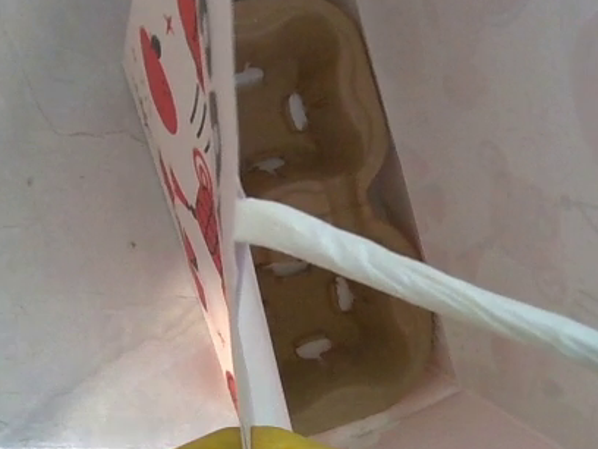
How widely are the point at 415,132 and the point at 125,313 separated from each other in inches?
6.98

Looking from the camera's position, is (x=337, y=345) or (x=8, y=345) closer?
(x=8, y=345)

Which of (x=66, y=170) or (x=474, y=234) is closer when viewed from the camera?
(x=474, y=234)

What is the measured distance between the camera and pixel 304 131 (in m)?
0.321

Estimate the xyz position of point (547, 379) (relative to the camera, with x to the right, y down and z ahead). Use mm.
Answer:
(82, 51, 197)

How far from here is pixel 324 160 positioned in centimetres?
31.0

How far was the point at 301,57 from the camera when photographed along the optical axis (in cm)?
30.1

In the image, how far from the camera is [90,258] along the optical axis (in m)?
0.290

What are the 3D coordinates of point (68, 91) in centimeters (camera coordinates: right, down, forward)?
(-11.8, -6.8, 28.6)

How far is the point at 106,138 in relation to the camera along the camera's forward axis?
0.293 m

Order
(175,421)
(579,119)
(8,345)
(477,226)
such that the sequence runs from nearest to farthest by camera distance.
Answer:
(579,119)
(477,226)
(8,345)
(175,421)

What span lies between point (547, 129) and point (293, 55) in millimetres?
158

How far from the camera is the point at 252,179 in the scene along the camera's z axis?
0.306 metres

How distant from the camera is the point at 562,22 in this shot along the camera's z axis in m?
0.162

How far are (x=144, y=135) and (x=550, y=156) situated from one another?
0.661 feet

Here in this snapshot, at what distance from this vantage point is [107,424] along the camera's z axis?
0.961 ft

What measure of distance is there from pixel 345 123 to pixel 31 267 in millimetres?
173
